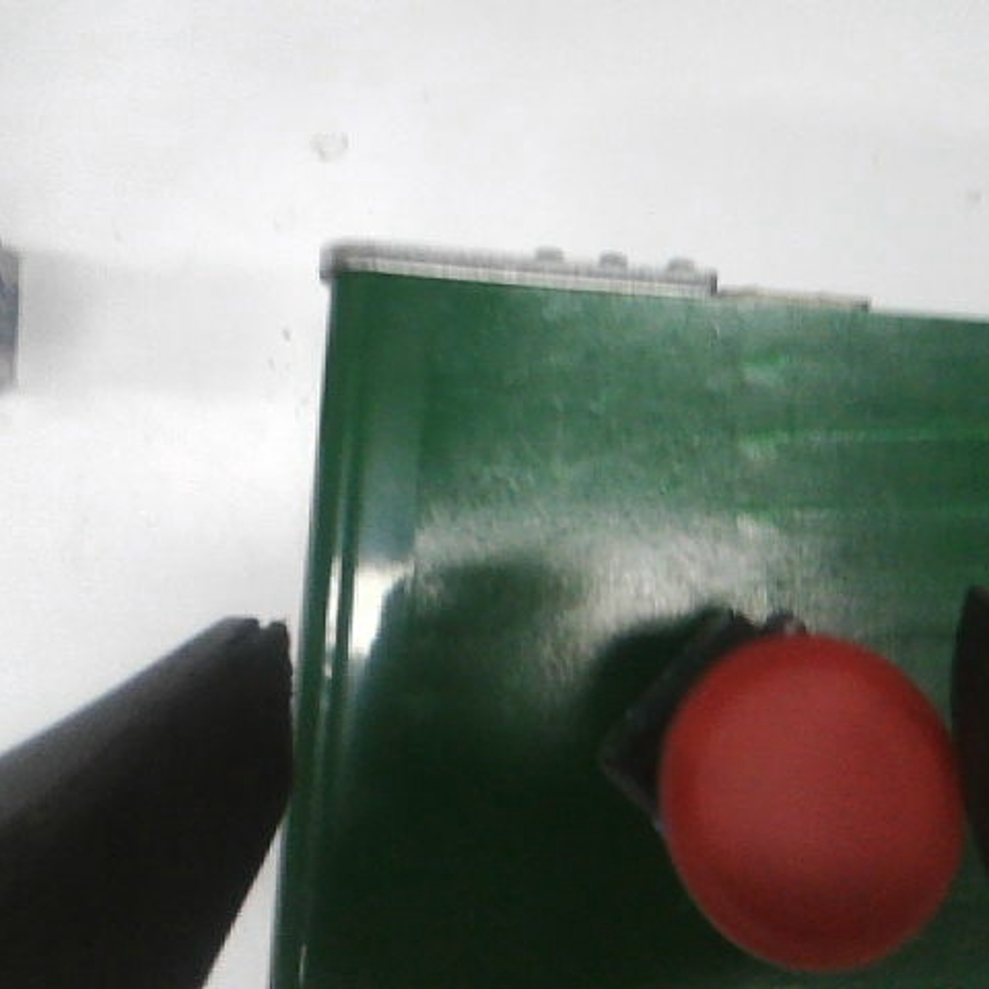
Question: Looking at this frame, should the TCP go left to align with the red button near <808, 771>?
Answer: no

